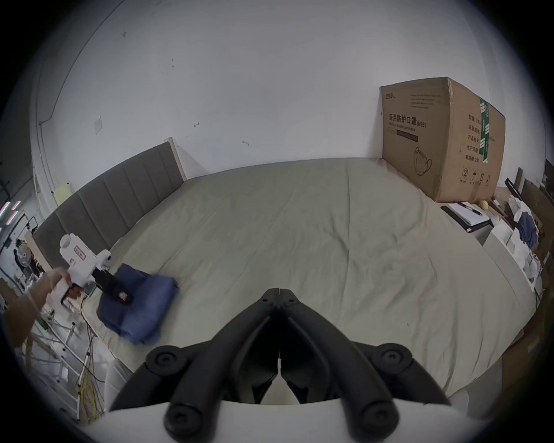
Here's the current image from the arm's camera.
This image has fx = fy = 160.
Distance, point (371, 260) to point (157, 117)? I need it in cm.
158.3 cm.

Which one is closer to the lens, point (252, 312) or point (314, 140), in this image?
Point (252, 312).

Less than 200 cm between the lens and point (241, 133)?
Yep.

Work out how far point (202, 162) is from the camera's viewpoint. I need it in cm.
111.5 cm.

